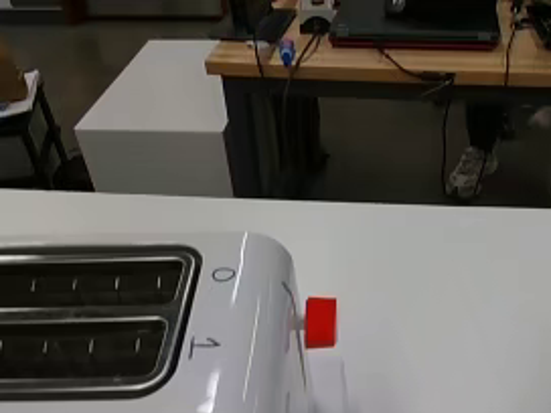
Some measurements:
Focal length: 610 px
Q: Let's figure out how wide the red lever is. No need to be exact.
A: 16 mm
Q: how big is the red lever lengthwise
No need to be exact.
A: 26 mm
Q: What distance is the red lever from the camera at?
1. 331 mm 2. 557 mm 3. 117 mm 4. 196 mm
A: 1
